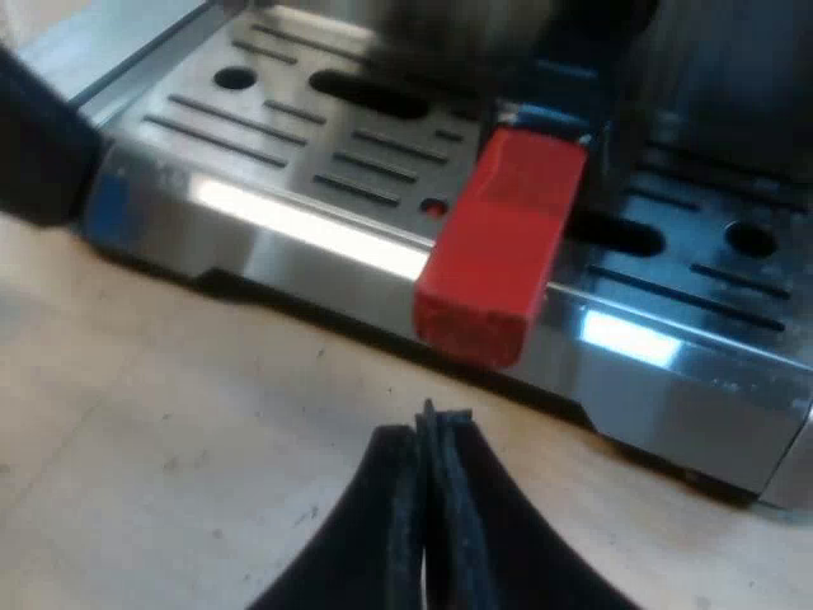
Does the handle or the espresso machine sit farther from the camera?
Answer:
The espresso machine
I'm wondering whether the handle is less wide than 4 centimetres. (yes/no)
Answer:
Yes
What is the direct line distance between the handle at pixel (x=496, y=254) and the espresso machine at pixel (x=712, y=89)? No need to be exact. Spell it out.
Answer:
Twenty-two centimetres
